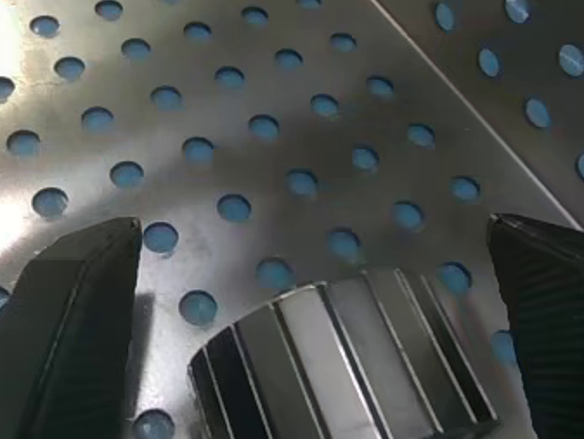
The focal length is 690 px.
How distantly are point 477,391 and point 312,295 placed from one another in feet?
0.09

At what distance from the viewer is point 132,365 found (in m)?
0.11

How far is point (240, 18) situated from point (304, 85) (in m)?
0.03

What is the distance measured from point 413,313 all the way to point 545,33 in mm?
69

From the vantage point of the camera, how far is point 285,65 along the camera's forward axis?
15.4 cm

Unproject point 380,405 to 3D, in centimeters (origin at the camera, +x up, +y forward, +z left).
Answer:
(-2.4, 9.0, -1.1)

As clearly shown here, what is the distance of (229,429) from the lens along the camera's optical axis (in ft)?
0.30

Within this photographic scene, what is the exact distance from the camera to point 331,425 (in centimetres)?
8.8

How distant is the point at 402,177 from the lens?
5.59 inches

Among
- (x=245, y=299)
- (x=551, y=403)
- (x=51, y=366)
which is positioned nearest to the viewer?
(x=51, y=366)

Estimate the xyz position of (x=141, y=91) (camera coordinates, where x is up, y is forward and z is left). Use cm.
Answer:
(2.7, 14.1, 3.2)

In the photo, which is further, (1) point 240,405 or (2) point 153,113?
(2) point 153,113

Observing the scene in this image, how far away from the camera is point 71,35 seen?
146 millimetres

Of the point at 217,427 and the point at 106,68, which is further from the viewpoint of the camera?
the point at 106,68

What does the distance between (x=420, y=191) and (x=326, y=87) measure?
0.105ft

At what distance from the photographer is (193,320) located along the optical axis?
0.12 meters

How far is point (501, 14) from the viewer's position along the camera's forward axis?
14.2 centimetres

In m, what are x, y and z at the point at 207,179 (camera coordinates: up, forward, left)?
(0.008, 0.132, 0.017)

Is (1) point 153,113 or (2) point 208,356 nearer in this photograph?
(2) point 208,356

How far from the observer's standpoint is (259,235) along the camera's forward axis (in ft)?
0.42

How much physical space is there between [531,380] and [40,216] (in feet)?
0.28

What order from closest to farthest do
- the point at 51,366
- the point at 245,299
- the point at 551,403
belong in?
the point at 51,366
the point at 551,403
the point at 245,299

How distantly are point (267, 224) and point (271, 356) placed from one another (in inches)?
1.59
